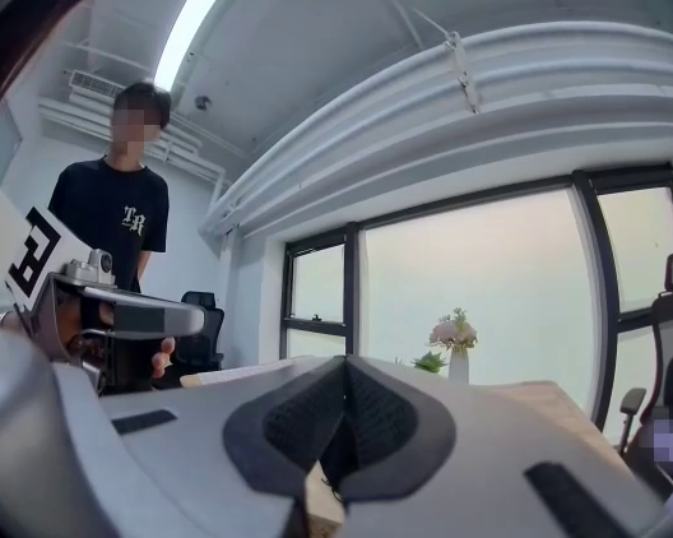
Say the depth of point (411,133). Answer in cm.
approximately 90.4 cm
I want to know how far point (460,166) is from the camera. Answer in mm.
approximately 866 mm
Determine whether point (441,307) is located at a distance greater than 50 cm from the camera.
yes
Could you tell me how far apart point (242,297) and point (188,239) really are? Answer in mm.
approximately 1107 mm
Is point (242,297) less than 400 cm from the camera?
yes
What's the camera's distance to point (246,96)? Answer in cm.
approximately 162.3 cm
